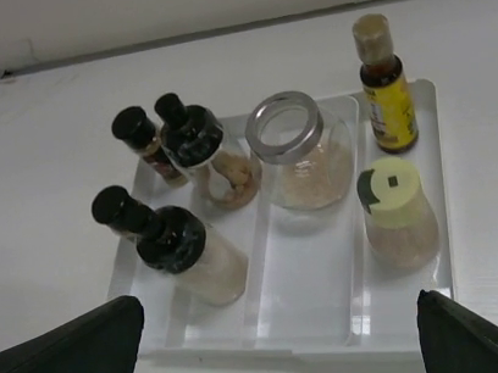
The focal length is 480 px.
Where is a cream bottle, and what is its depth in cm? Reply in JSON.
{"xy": [397, 213], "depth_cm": 35.7}
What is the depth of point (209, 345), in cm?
47.3
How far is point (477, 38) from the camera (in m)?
0.52
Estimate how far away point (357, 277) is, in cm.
44.8
